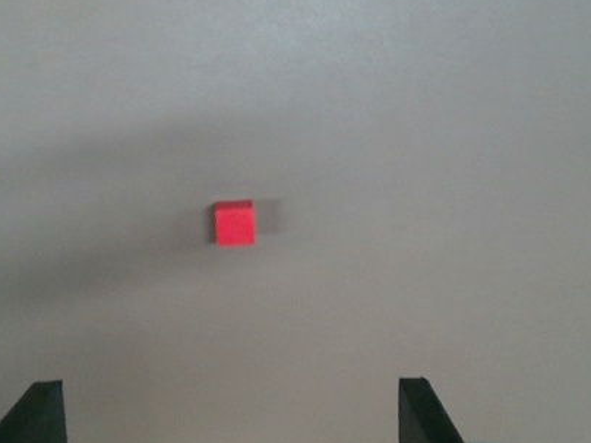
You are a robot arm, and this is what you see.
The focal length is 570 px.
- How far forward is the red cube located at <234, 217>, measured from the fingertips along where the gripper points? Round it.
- 36cm
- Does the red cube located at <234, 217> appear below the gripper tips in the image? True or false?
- false
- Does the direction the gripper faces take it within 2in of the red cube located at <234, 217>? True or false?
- true
